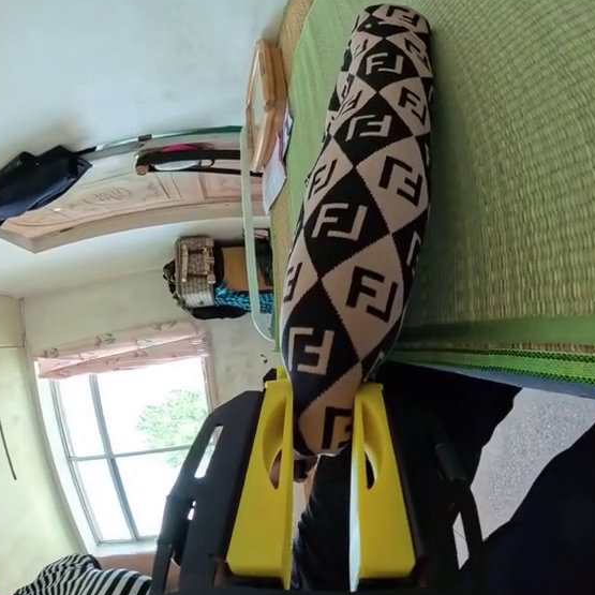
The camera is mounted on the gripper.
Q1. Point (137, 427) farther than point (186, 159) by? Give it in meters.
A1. Around 1.83 m

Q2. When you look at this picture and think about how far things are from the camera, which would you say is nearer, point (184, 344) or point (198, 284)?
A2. Point (198, 284)

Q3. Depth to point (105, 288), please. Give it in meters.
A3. Around 3.33 m

